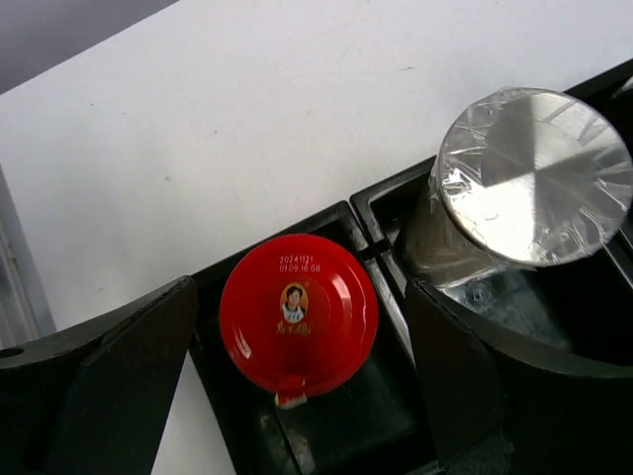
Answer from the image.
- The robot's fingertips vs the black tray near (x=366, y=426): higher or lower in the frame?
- Higher.
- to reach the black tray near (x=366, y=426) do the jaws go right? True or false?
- True.
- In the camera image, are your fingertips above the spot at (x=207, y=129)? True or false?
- False.
